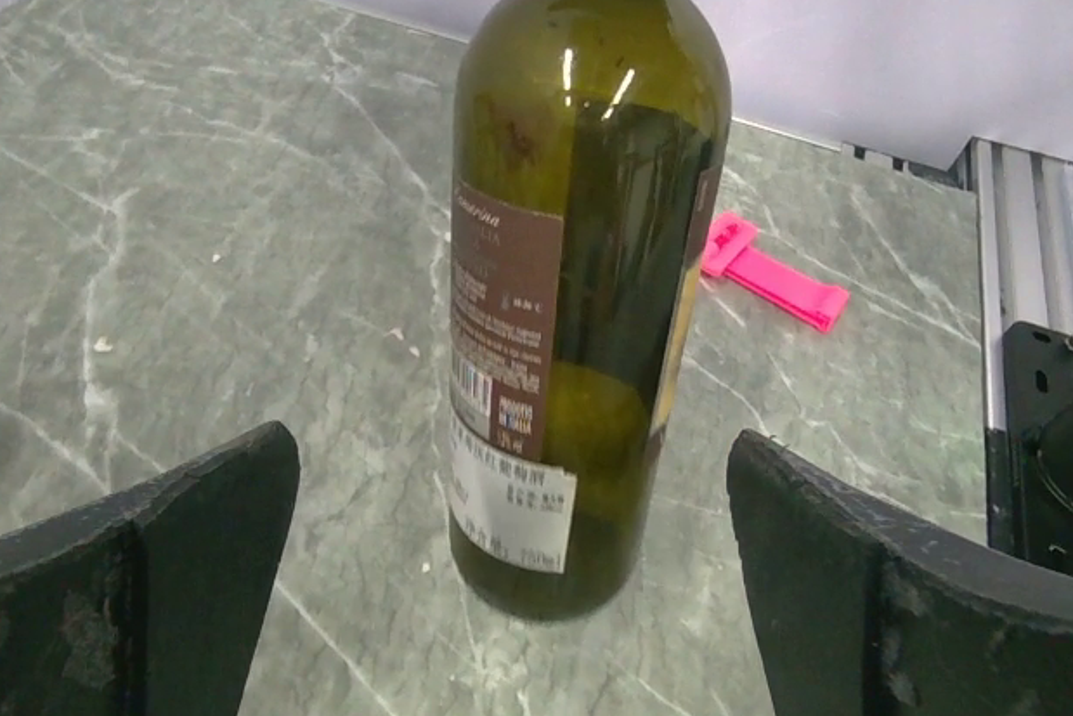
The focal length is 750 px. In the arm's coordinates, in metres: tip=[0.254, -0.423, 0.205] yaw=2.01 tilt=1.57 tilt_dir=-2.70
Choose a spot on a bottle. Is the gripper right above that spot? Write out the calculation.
Bottle: pixel (590, 82)
Where the gripper would land: (488, 703)
Offset right in the image ≈ 0.013 m
Offset up in the image ≈ 0.075 m
Image right, in the arm's axes = (cos(yaw), sin(yaw)) = (cos(2.01), sin(2.01)) = (-0.425, 0.905)
Image up, in the arm's axes = (-sin(yaw), cos(yaw)) = (-0.905, -0.425)
Move = offset right * image right + offset up * image up = 0.013 * (-0.425, 0.905) + 0.075 * (-0.905, -0.425) = (-0.073, -0.020) m
Goal = tip + move = (0.254, -0.423) + (-0.073, -0.020) = (0.181, -0.443) m
Length of the move = sqrt((-0.073)^2 + (-0.020)^2) = 0.076 m
Lined up (within 0.02 m)? 0.076 >= 0.02, so no
